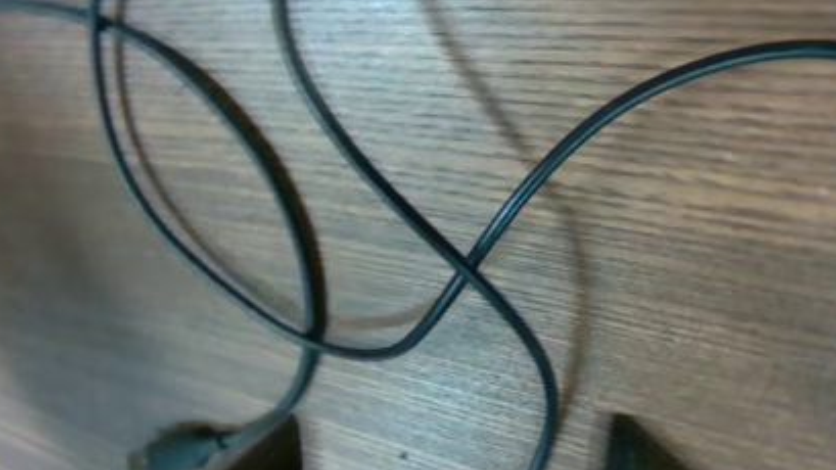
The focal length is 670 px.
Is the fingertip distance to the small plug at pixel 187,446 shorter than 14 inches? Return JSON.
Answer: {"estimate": true}
